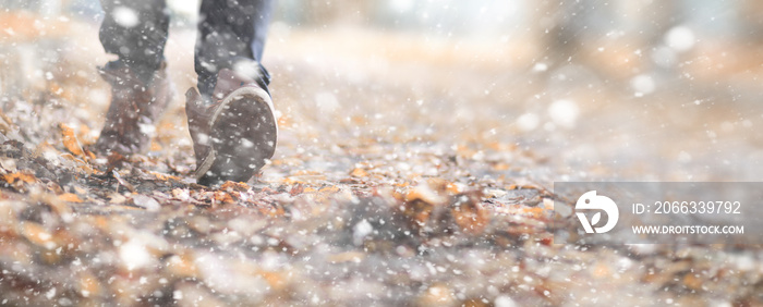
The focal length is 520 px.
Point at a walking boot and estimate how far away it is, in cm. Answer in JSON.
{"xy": [231, 129], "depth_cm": 108.6}
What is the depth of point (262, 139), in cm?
110.4
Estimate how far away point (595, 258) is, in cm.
90.9
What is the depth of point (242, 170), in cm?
111.4
